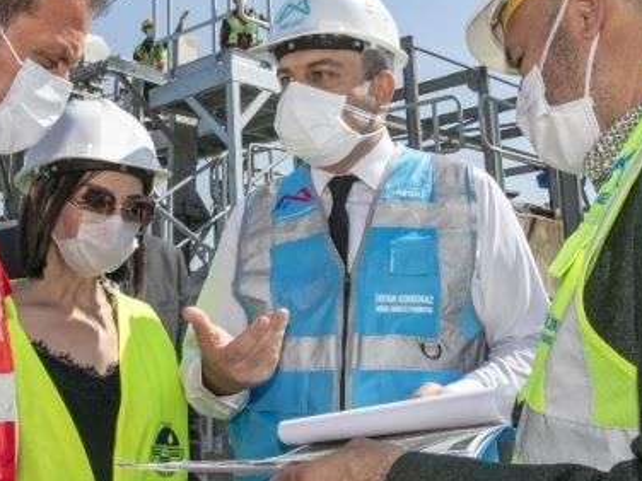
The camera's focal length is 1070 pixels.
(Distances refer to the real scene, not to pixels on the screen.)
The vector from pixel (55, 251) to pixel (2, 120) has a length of two feet.
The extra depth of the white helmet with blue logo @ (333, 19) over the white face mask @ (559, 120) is three feet.
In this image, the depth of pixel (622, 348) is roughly three feet.
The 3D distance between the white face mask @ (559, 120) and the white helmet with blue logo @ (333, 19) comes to three feet.
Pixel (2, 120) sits five feet from the camera.
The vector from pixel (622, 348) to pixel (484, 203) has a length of three feet.
